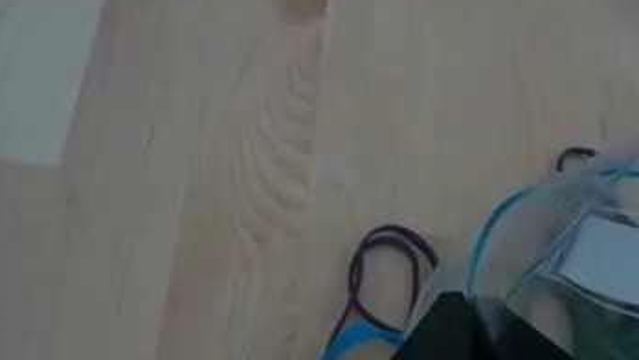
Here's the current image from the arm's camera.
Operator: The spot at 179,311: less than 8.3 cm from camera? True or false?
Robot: false
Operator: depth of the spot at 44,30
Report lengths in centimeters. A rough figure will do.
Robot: Approximately 24 cm.
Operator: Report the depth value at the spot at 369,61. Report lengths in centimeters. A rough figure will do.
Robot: The depth is 26 cm.
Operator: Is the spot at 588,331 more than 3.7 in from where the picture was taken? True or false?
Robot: true
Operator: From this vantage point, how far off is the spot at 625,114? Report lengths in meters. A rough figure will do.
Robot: 0.26 m or so.
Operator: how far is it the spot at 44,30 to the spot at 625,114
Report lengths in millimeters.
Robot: Around 246 mm, point to point.
